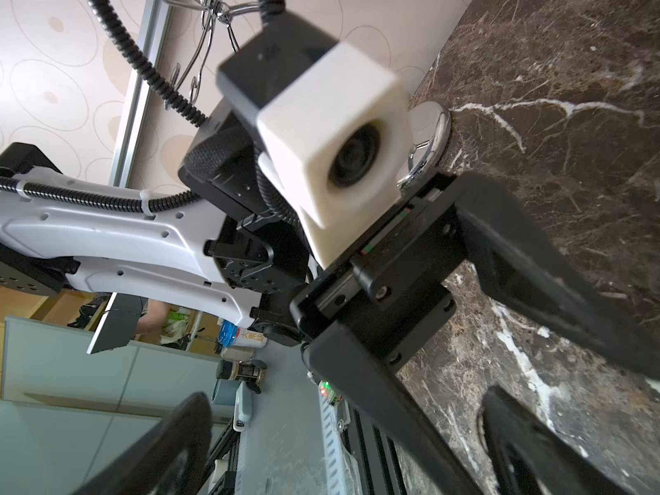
1. How far back from the lens is the spot at pixel (x=414, y=335) (cm)?
14.5 cm.
2. How far off is the spot at pixel (x=631, y=215) from whoever took this picture (cm)?
18.0 cm.
3. From the camera's point of view, is the spot at pixel (x=227, y=468) or the spot at pixel (x=268, y=467) farther away?
The spot at pixel (x=227, y=468).
